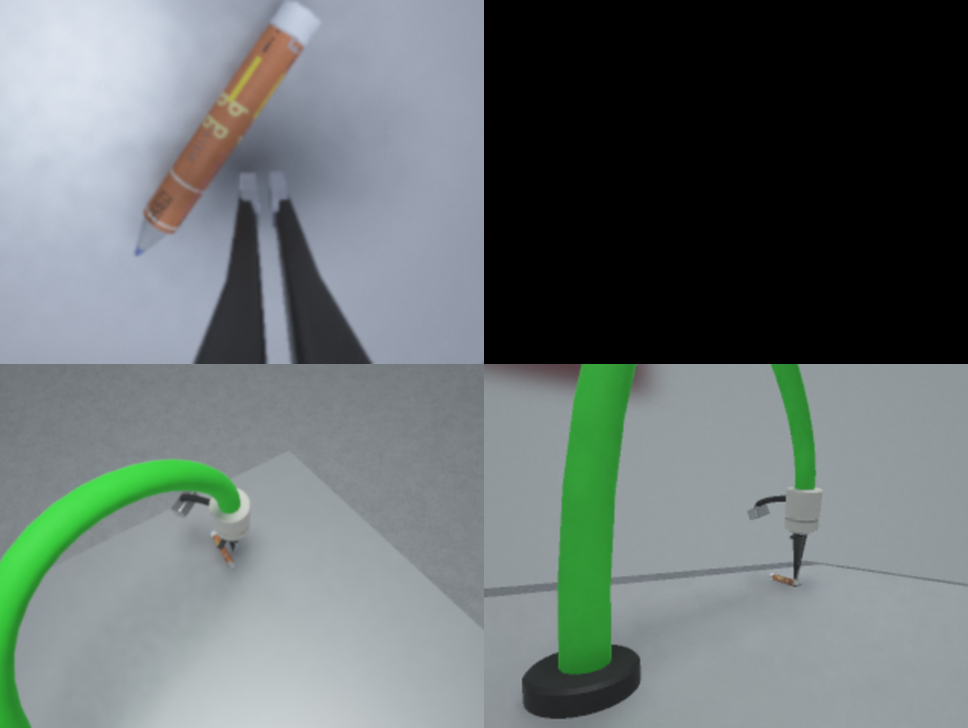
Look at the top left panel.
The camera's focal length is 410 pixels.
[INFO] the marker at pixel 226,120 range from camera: 5.4 inches
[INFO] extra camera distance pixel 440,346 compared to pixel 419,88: 3.8 inches
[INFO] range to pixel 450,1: 6.0 inches
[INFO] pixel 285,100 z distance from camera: 6.1 inches
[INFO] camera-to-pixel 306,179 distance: 6.8 inches
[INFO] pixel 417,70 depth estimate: 6.4 inches
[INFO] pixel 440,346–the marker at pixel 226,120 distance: 9.5 inches
